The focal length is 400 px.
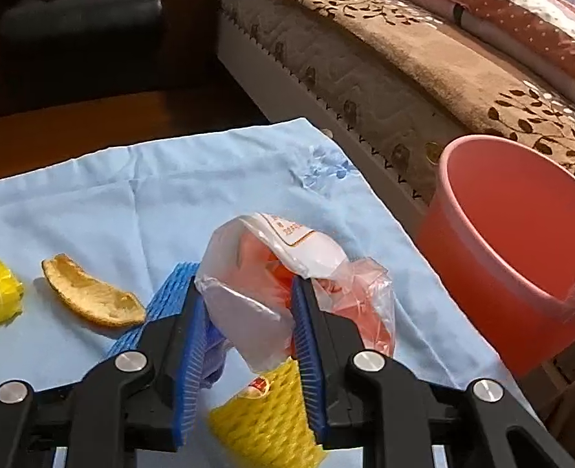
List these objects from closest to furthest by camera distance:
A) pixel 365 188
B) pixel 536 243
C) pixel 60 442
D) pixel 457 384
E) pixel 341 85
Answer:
1. pixel 60 442
2. pixel 457 384
3. pixel 365 188
4. pixel 536 243
5. pixel 341 85

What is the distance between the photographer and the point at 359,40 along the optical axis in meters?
0.639

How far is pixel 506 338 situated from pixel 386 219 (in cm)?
13.3

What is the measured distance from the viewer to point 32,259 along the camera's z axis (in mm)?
217

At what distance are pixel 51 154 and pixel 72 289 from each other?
3.216 feet

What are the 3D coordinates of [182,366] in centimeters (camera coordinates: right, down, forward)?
(-2.3, 3.0, 8.3)

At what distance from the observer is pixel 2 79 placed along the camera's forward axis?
3.087 feet

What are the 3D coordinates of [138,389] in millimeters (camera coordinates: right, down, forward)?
(-30, 33, 75)

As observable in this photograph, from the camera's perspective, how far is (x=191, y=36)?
1154 millimetres

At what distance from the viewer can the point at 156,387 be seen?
0.253 feet

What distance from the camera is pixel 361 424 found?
0.235ft

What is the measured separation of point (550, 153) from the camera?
41.7cm

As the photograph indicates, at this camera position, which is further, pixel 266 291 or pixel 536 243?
pixel 536 243

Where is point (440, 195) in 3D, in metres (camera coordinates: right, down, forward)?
(0.117, -0.027, 0.286)

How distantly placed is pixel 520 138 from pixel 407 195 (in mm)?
236

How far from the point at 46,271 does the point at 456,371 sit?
24.6cm

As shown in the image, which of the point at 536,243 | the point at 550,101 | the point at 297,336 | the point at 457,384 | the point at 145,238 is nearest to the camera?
the point at 297,336

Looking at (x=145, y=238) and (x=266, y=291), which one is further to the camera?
(x=145, y=238)

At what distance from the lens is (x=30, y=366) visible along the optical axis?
176 mm

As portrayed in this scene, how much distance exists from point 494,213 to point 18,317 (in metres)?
0.443

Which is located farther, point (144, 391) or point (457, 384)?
point (457, 384)

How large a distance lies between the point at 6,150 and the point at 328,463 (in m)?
1.199

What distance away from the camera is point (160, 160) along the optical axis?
28.6cm
